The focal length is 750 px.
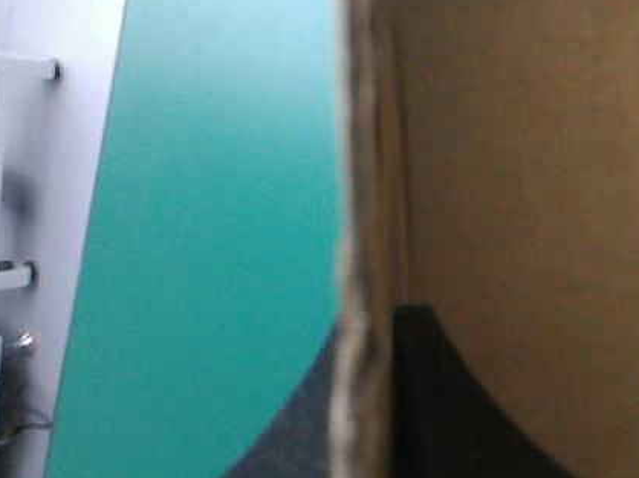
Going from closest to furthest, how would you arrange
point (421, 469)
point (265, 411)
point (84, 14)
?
1. point (421, 469)
2. point (265, 411)
3. point (84, 14)

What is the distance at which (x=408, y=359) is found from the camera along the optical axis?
0.099m

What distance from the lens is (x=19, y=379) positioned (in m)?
2.200

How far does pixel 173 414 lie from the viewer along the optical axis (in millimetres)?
505

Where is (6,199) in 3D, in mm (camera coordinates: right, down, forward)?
(-865, -116, 2193)

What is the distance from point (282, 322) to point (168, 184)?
126 millimetres

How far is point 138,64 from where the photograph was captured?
0.504 m

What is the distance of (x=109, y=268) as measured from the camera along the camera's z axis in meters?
0.542

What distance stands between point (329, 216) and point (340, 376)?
309mm

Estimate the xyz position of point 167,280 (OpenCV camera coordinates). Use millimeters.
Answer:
(-97, 26, 499)

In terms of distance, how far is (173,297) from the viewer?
49.7 cm

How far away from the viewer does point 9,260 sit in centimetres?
219.8

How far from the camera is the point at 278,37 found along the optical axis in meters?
0.419

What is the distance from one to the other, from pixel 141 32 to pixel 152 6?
0.063 ft

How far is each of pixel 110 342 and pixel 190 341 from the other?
8.6 cm

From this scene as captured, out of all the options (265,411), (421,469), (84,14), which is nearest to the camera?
(421,469)

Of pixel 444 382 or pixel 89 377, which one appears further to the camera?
pixel 89 377

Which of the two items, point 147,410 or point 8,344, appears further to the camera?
point 8,344

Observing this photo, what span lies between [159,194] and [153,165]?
2.0cm

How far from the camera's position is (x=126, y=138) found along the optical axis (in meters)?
0.518

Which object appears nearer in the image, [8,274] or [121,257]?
[121,257]

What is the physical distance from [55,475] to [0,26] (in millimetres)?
1868

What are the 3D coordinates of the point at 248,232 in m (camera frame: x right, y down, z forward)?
(-0.041, -0.004, 0.446)
